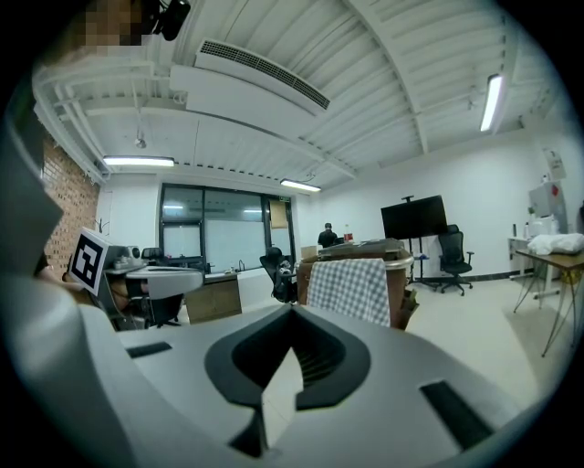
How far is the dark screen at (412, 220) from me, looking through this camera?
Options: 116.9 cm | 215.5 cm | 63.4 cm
215.5 cm
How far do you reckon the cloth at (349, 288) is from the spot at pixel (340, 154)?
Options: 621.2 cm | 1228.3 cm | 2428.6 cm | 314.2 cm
314.2 cm
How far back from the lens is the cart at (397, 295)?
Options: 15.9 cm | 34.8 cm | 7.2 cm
34.8 cm
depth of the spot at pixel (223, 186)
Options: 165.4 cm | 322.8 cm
322.8 cm
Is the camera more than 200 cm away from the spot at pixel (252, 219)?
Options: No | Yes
Yes
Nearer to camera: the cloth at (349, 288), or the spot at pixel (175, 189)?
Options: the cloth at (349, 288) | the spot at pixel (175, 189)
the cloth at (349, 288)
